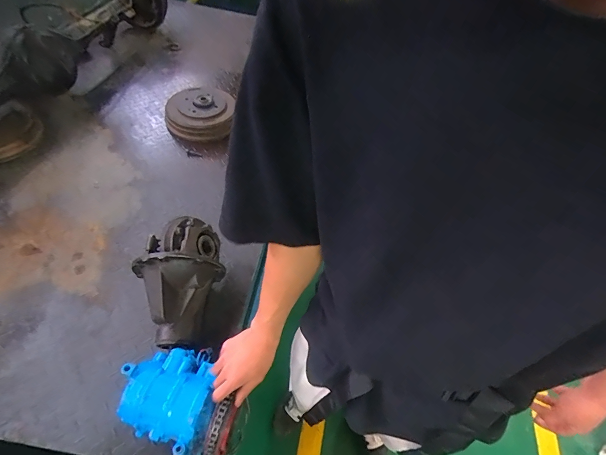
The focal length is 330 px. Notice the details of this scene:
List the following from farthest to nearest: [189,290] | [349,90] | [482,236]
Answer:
[189,290] → [482,236] → [349,90]

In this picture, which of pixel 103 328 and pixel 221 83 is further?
pixel 221 83

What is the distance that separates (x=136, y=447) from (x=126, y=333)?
24.0 centimetres

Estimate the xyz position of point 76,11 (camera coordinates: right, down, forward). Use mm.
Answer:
(-1041, -995, 1542)

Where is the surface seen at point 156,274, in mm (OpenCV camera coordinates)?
(-305, 98, 693)

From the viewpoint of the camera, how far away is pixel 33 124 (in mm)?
1131

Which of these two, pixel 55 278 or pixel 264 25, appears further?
pixel 55 278

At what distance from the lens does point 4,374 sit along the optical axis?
68.8 cm

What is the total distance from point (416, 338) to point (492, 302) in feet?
0.26

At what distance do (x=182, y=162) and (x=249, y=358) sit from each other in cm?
85.0

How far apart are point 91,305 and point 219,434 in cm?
47.4

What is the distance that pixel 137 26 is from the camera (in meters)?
1.73

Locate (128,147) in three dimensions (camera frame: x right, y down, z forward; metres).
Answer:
(-0.608, -0.280, 1.164)

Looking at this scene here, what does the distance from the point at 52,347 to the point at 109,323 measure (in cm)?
11.8

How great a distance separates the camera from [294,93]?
25.2cm

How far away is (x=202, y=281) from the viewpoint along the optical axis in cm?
72.3

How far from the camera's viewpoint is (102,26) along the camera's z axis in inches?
63.04

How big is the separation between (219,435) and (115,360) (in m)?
0.33

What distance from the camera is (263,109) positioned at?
271 mm

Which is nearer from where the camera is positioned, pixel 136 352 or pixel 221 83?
pixel 136 352

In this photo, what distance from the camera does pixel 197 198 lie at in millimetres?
1058

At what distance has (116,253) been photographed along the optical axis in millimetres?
893

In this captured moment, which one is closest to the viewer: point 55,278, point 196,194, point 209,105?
point 55,278
